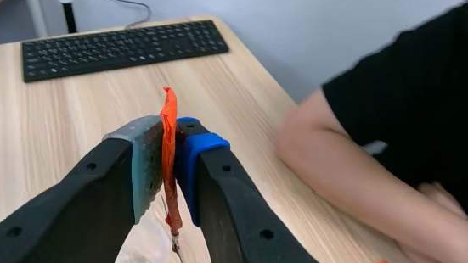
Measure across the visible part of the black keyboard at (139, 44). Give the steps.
Physical span ≈ 41.5 cm
Endpoints: (22, 62), (219, 33)
Span in pixels = √((219 − 22)² + (62 − 33)²) = 199 px
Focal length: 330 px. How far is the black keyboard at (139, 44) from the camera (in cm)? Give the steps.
Depth = focal length × physical span / span in pixels = 330 × 41.5 / 199 = 68.8 cm
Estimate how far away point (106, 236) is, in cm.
8.9
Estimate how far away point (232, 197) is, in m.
0.077
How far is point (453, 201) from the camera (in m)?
0.433
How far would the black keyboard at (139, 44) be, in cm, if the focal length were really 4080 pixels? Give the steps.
Depth = focal length × physical span / span in pixels = 4080 × 41.5 / 199 = 850.9 cm
